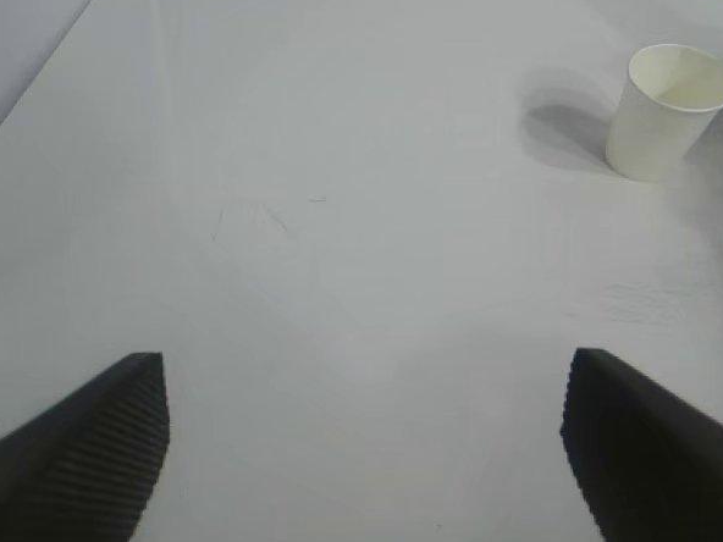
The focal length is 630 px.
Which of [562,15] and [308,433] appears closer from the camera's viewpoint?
[308,433]

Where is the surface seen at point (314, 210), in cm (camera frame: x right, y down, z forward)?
(-3.6, -4.7, 48.4)

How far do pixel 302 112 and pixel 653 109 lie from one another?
11.07 inches

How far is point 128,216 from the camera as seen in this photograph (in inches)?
18.85

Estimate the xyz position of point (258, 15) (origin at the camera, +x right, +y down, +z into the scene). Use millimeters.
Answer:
(-104, -259, 633)

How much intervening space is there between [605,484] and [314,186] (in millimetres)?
411

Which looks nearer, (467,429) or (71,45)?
(467,429)

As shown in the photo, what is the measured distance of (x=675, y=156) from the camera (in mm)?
477

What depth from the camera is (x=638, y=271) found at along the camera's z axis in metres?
0.451

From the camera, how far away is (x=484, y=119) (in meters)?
0.545

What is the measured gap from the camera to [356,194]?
49.3cm

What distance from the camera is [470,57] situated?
597 mm

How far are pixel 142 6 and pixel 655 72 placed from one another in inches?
19.29

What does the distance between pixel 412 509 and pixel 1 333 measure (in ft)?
0.936

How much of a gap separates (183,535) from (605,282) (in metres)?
0.315

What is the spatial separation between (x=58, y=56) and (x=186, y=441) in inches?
16.07

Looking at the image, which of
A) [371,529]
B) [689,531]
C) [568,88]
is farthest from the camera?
[568,88]

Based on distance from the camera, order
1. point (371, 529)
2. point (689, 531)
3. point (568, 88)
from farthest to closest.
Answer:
point (568, 88)
point (371, 529)
point (689, 531)

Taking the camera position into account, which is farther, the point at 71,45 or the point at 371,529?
the point at 71,45

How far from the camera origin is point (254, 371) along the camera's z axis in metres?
0.406

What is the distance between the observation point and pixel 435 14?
639 millimetres

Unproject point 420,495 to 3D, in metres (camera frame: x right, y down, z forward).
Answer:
(0.034, 0.127, 0.364)

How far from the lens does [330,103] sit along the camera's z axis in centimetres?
55.7
